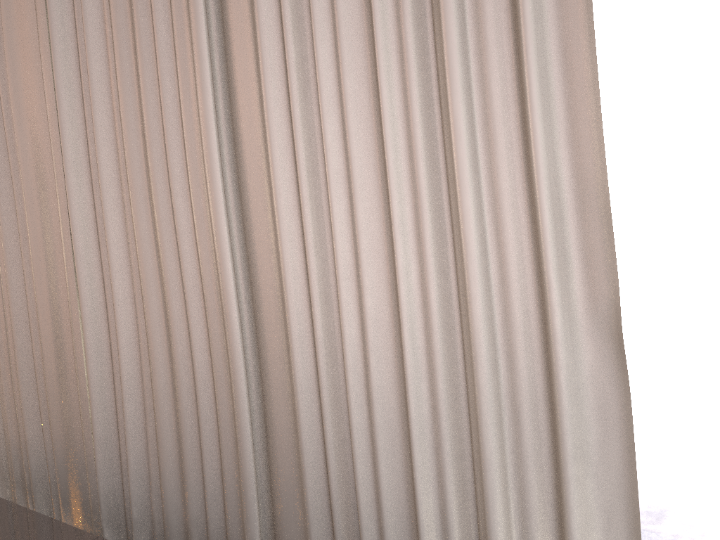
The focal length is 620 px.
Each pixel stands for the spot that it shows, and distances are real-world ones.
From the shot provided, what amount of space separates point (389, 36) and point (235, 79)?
1.09 ft

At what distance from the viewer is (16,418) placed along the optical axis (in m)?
1.68

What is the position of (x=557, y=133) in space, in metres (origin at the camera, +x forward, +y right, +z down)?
(0.78, 0.25, -0.13)

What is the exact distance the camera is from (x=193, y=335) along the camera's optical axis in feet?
4.04

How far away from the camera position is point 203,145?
115 cm

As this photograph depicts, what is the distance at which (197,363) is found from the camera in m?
1.23

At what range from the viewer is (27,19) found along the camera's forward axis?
1483 millimetres

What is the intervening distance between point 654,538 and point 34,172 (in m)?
1.78

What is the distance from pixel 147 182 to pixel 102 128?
0.19 m

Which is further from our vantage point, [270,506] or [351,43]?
[270,506]

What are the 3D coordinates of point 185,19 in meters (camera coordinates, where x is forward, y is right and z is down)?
(1.16, -0.33, -0.41)

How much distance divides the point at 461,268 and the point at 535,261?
102 millimetres

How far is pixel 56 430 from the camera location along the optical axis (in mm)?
1548

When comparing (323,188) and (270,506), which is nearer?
(323,188)

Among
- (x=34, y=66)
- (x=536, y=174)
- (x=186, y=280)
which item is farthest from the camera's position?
(x=34, y=66)

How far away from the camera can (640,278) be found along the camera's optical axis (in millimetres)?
6071

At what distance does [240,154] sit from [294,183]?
5.4 inches

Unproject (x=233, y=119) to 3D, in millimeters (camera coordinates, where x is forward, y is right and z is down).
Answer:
(1133, -230, -218)

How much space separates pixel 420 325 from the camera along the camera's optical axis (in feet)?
3.03

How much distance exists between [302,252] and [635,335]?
10.6 ft

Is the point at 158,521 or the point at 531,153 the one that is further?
the point at 158,521

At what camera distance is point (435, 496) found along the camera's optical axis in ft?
3.07

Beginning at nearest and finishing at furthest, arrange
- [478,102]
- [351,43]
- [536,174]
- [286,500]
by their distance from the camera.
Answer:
[536,174] → [478,102] → [351,43] → [286,500]
